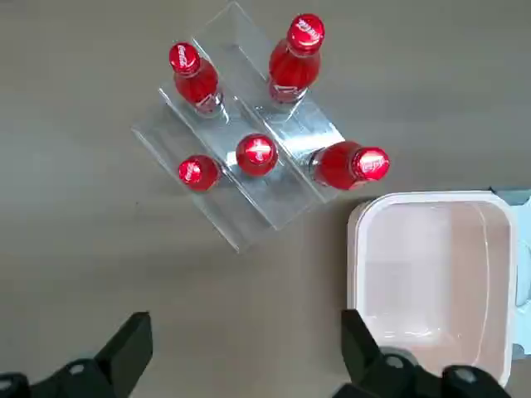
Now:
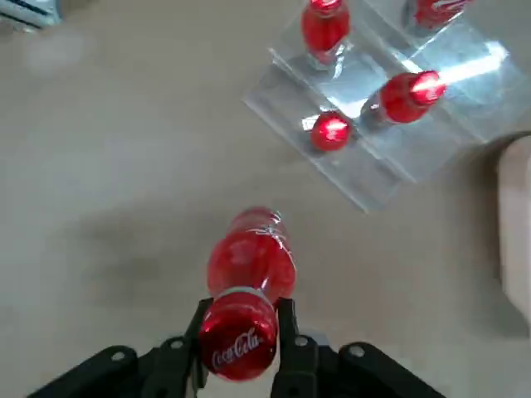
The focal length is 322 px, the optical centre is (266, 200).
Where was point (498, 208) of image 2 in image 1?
[345, 258]
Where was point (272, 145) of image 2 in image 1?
[155, 177]
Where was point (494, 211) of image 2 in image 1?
[342, 259]
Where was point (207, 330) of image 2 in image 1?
on the gripper
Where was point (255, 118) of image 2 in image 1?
[142, 149]
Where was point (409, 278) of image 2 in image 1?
[269, 315]
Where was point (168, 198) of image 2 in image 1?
[37, 215]
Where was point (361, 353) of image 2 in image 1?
on the gripper
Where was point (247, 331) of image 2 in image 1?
moved
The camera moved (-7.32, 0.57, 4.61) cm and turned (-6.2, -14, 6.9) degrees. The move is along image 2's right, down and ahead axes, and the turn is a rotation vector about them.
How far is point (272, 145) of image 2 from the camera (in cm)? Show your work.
Match in image 1: (155, 177)
Lens distortion: small
With the camera's turn undone = (155, 177) rotated by (6.2, 14, -6.9) degrees = (233, 152)
Disparity in x = 233 - 272 = -39 px
Pixels from centre = 233 - 266 = -33 px
Depth = (focal length * move right - pixels from centre * move ahead) / disparity = (322 * (-7.32) - (-33) * 4.61) / (-39) = (-2357.04 - (-152.13)) / (-39) = -2204.91 / (-39) = 56.5 cm
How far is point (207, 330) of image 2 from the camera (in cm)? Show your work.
Match in image 1: it moves with the camera, so can't triangulate
Depth: about 11.0 cm
